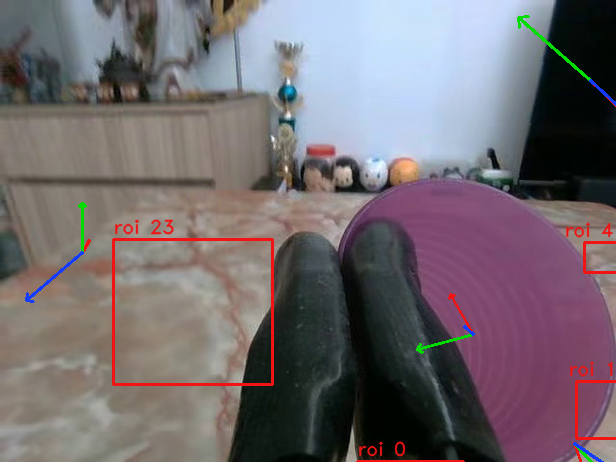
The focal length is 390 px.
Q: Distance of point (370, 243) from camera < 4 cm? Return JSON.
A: {"value": false}
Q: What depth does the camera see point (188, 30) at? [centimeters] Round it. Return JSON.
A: {"value_cm": 122}
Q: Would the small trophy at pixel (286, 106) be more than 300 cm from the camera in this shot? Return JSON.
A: {"value": false}
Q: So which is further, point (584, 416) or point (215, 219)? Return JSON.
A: {"value": "point (215, 219)"}
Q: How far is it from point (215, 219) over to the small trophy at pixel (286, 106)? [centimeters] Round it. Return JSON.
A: {"value_cm": 89}
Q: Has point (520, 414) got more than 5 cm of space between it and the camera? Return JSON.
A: {"value": true}
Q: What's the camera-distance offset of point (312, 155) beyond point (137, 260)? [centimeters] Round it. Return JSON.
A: {"value_cm": 84}
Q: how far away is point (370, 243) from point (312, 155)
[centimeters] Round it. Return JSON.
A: {"value_cm": 129}
